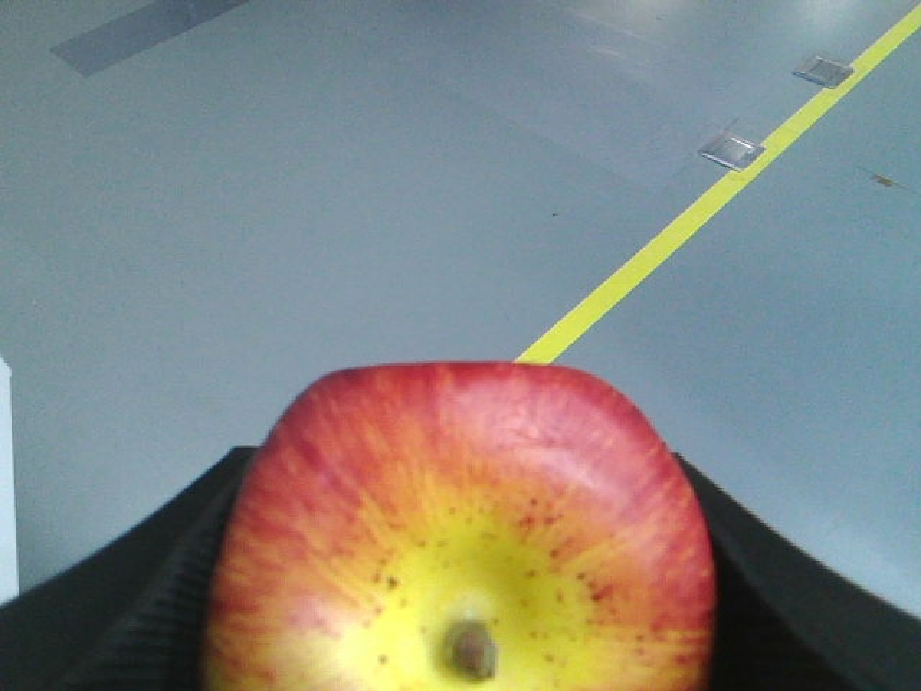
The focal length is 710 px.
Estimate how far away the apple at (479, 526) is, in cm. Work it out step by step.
True size ≈ 6.0 cm
Edge pixels: (228, 526), (705, 526)
Size in the image = 705 - 228 = 477 px
Distance = focal length * true size / size in the image = 710 * 6.0 / 477 = 8.9 cm
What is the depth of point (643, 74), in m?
1.932
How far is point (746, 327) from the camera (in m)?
1.374
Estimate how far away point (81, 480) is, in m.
1.245
